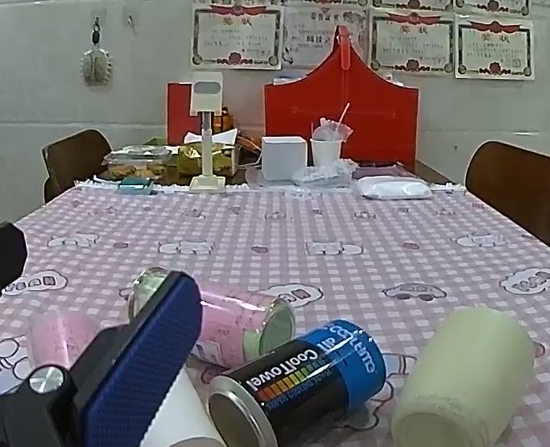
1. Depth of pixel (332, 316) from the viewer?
50.7 cm
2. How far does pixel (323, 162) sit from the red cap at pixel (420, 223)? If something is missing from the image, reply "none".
none
